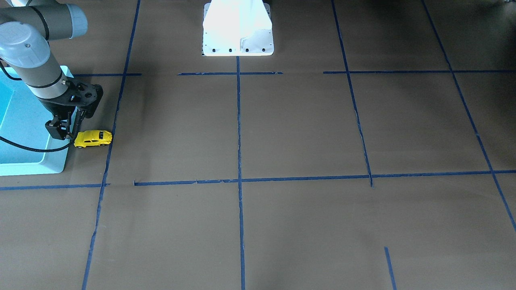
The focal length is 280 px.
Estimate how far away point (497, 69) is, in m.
1.059
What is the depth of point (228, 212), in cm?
79.7
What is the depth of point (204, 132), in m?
0.891
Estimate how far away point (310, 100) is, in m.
0.964
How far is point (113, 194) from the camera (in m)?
0.799
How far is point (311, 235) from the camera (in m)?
0.778
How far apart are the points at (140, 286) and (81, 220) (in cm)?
25.4
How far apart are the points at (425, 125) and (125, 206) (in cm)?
98.2
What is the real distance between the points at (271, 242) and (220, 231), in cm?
14.5
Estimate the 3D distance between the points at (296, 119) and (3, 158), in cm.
89.1
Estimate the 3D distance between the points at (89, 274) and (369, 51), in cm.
115.7
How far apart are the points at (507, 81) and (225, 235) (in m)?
1.155
